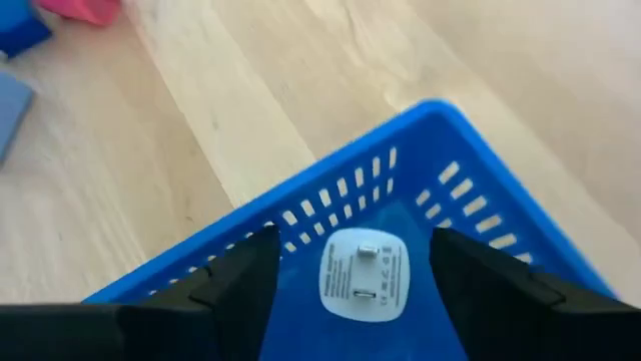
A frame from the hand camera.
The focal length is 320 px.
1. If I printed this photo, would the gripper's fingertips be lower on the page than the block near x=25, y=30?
Yes.
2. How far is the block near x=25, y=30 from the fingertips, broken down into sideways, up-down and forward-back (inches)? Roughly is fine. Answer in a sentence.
It's 7 in to the left, 3 in up and 5 in forward.
